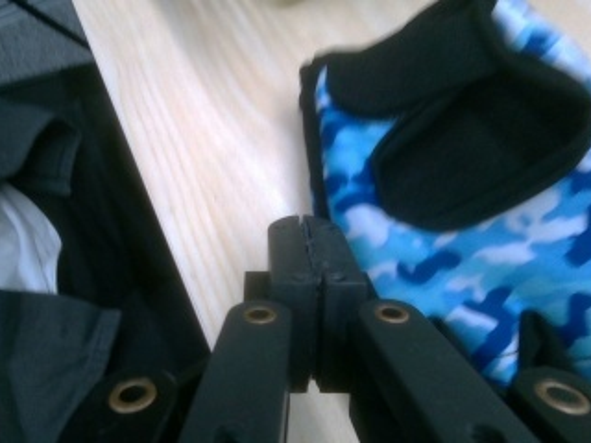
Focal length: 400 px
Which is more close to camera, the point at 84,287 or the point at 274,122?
The point at 274,122.
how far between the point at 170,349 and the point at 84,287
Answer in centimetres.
6.3 centimeters.
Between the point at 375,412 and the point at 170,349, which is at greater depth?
The point at 170,349.
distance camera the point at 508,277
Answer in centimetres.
12.5 centimeters.
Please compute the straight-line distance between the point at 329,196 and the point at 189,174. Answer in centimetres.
5.2 centimeters.
